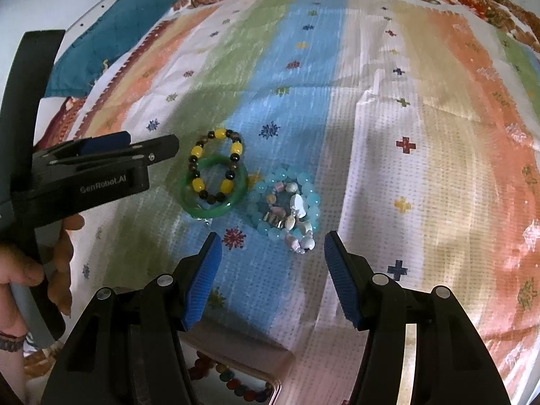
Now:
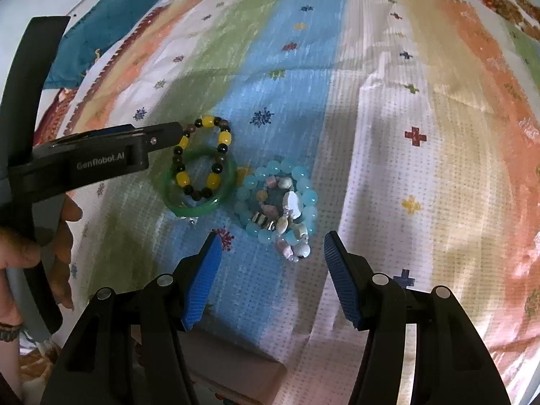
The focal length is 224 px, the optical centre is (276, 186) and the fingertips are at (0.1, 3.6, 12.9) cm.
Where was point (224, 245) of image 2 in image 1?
[235, 243]
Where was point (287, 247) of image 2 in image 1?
[295, 241]
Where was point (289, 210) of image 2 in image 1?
[296, 210]
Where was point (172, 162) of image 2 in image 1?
[188, 169]
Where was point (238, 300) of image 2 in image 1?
[250, 292]
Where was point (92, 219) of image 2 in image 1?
[106, 222]
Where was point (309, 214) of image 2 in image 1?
[313, 213]
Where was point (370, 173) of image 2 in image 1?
[365, 178]
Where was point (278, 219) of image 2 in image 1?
[286, 218]
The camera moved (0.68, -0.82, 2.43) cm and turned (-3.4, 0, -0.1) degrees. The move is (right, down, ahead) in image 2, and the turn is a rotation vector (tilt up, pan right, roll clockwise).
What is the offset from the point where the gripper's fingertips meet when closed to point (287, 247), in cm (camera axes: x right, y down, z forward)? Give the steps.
Match in image 1: (295, 241)
Lens distortion: small
With the camera's turn undone = (295, 241) rotated by (3.4, 0, 0.1) degrees = (295, 227)
Shift in y = 227 - 247 = -20 px
Pixels from centre = 227 - 186 = 41 px
Depth = (focal length * move down - pixels from centre * move ahead) / shift = (224 * (-0.82) - 41 * 2.43) / (-20) = (-183.68 - 99.63) / (-20) = -283.31 / (-20) = 14.2 cm
Right of the camera = (x - centre x) * depth / focal length = (287 - 276) * 14.2 / 224 = 0.7 cm
Down from the camera = (y - centre y) * depth / focal length = (247 - 186) * 14.2 / 224 = 3.9 cm
Offset = (right, down, depth) - fingertips = (0.7, 3.9, 14.2) - (0.1, 3.6, 12.9) = (0.6, 0.3, 1.3) cm
Between the fingers? maybe
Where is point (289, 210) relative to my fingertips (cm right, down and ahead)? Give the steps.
Match in image 1: (296, 210)
Lens distortion: small
With the camera's turn undone = (296, 210) rotated by (3.4, 0, 0.1) degrees = (296, 197)
Shift in y = 197 - 210 = -13 px
Pixels from centre = 197 - 186 = 11 px
Depth = (focal length * move down - pixels from centre * move ahead) / shift = (224 * (-0.82) - 11 * 2.43) / (-13) = (-183.68 - 26.73) / (-13) = -210.41 / (-13) = 16.2 cm
Right of the camera = (x - centre x) * depth / focal length = (289 - 276) * 16.2 / 224 = 0.9 cm
Down from the camera = (y - centre y) * depth / focal length = (210 - 186) * 16.2 / 224 = 1.7 cm
Offset = (right, down, depth) - fingertips = (0.9, 1.7, 16.2) - (0.1, 3.6, 12.9) = (0.8, -1.9, 3.3) cm
Between the fingers? no
